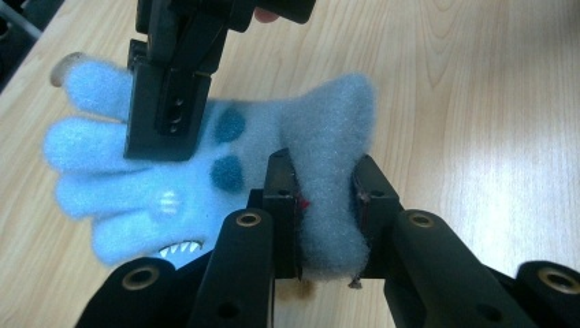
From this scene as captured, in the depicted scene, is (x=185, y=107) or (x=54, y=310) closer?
(x=185, y=107)

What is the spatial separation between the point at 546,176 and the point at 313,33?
0.204m

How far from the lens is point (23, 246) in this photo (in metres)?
0.258

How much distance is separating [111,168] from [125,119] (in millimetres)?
20

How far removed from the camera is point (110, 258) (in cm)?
12.2

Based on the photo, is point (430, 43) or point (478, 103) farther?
point (430, 43)

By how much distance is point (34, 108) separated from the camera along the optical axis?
1.088 feet

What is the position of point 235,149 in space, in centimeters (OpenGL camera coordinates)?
(-1.9, 0.5, -10.3)

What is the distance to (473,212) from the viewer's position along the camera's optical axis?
0.590 feet

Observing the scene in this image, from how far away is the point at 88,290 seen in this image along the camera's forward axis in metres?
0.225

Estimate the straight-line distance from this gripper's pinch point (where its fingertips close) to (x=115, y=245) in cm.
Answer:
8.5

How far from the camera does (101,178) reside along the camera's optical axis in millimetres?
119

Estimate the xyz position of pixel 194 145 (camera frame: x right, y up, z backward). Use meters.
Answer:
(-0.034, 0.007, -0.107)

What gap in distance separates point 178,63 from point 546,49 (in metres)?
0.249

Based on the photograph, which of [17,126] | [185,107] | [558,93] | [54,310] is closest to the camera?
[185,107]

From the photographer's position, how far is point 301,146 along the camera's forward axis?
0.304 ft

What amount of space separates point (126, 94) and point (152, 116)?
0.056ft

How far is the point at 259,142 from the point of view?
0.102m

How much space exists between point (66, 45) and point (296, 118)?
15.96 inches

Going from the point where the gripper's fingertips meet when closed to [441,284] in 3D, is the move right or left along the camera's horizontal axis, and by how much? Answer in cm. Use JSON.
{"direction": "right", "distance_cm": 1.6}

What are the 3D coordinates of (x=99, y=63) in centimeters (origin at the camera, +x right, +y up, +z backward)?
(-6.9, 3.7, -10.7)

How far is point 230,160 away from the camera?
0.102 meters

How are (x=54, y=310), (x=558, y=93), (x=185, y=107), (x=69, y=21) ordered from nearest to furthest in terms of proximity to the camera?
(x=185, y=107)
(x=558, y=93)
(x=54, y=310)
(x=69, y=21)

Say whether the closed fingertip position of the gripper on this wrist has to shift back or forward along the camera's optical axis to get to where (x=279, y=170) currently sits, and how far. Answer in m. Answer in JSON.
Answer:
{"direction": "back", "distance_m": 0.028}

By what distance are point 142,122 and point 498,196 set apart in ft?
0.648

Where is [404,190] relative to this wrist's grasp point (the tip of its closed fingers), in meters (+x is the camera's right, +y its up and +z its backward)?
(0.066, -0.010, -0.082)

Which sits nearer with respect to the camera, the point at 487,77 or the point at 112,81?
the point at 112,81
